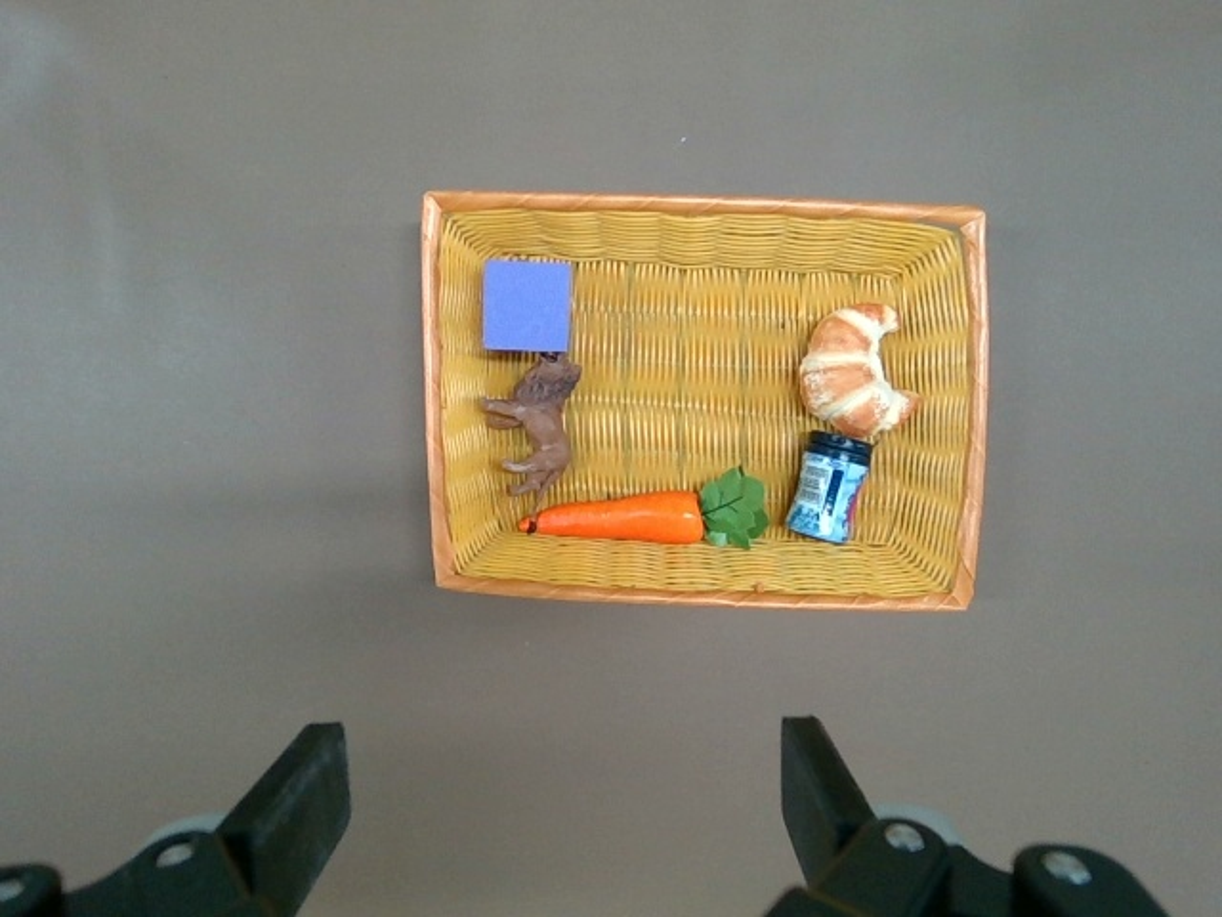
Input: Which direction, right or left from the camera's perspective, does the purple block located at (527, 295) travel if someone pushes it directly away from the carrot toy located at (728, 514)?
[a] right
[b] left
Output: b
Input: If the carrot toy located at (728, 514) were pulled directly toward the purple block located at (527, 295), would it move to the left or right in the image?
[a] right
[b] left
Output: b
